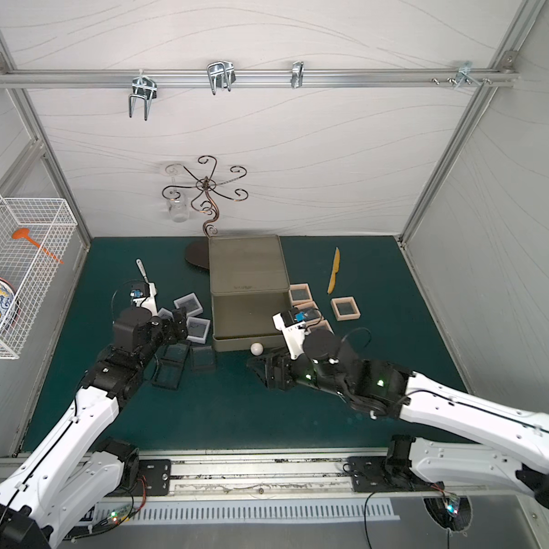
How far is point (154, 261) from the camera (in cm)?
117.1
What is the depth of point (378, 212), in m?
1.185
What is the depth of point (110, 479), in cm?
60.8
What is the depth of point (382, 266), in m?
1.170
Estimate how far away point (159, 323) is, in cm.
71.2
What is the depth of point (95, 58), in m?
0.809
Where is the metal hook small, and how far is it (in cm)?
(296, 79), 79.5 cm
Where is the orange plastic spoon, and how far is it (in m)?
(22, 233), 0.805 m
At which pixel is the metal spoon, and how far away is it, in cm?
(139, 262), 116.0 cm
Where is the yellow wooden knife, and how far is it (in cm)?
(336, 255), 119.3 cm
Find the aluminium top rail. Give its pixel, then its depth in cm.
(2, 78), 78.7 cm
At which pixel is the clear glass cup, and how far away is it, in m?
(178, 213), 1.055 m
